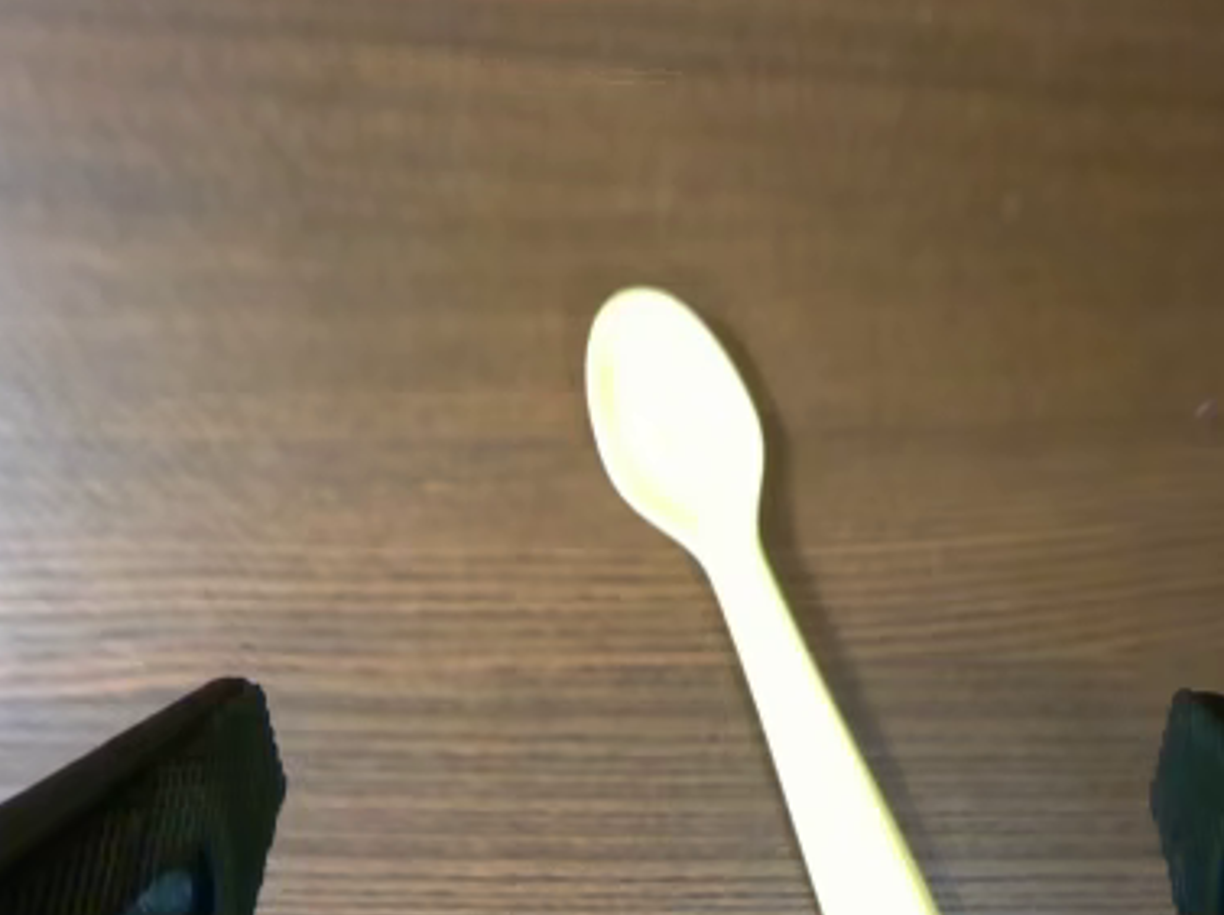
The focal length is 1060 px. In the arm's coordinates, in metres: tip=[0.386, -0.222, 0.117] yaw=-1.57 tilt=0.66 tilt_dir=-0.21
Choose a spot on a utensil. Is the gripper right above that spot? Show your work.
Utensil: pixel (670, 403)
Where the gripper would land: (620, 646)
Offset right in the image ≈ 0.008 m
Offset up in the image ≈ 0.049 m
Image right, in the arm's axes = (cos(yaw), sin(yaw)) = (cos(-1.57), sin(-1.57)) = (0.001, -1.000)
Image up, in the arm's axes = (-sin(yaw), cos(yaw)) = (1.000, 0.001)
Move = offset right · image right + offset up · image up = 0.008 · (0.001, -1.000) + 0.049 · (1.000, 0.001) = (0.049, -0.008) m
Target = tip + move = (0.386, -0.222) + (0.049, -0.008) = (0.435, -0.230) m
Length of the move = √(0.049² + (-0.008)²) = 0.050 m
Lined up (within 0.02 m)? 0.050 ≥ 0.02, so no
